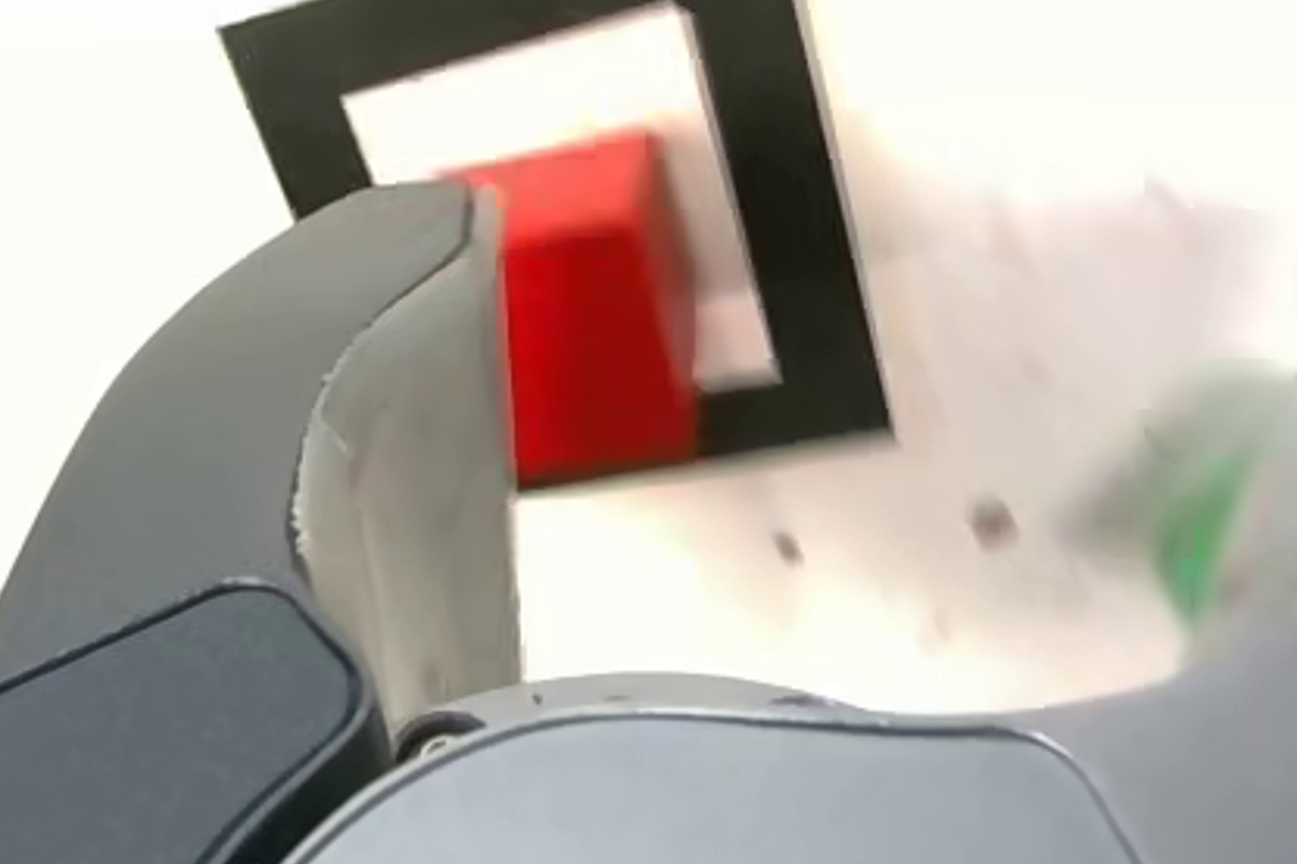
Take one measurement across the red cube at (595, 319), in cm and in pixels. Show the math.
Actual size ≈ 5.5 cm
Endpoints: (562, 148), (625, 470)
Apparent size = √((625 − 562)² + (470 − 148)²) = 328 px
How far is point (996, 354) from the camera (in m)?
0.215
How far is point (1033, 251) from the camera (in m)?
0.205
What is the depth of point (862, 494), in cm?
23.3
